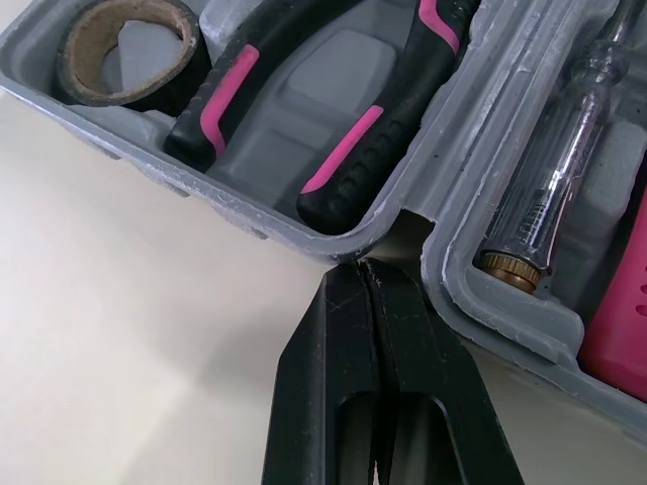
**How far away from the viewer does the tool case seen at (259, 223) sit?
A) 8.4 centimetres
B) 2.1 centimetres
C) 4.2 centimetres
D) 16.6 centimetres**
A)

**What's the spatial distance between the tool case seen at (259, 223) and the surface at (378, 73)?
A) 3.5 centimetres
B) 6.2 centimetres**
B)

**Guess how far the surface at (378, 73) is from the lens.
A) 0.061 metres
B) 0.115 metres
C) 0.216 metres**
B)

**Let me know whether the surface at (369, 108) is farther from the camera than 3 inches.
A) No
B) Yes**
B)

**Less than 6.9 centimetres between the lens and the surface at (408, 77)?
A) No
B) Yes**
A)

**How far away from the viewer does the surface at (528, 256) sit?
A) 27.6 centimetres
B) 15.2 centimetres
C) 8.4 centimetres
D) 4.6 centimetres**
C)

